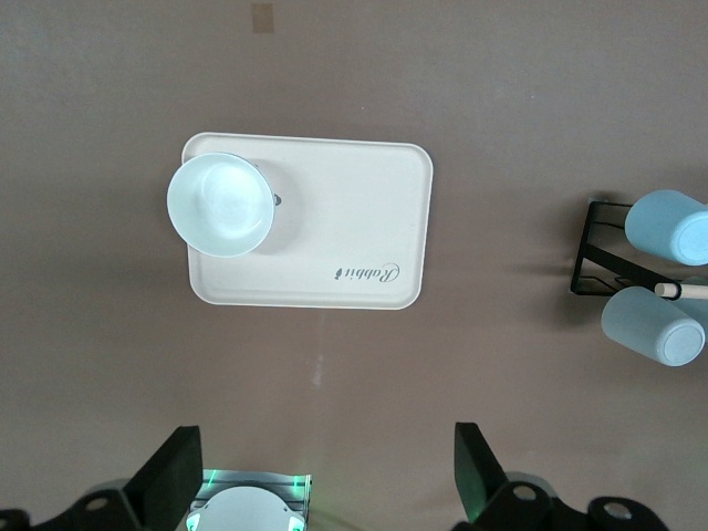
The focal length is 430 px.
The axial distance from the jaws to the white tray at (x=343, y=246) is 41 cm.
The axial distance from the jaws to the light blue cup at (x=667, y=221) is 29 cm.
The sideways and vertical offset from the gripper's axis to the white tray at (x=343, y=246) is 1 cm to the left and 6 cm up.
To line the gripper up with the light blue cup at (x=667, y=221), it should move 33 cm to the right and 9 cm up.
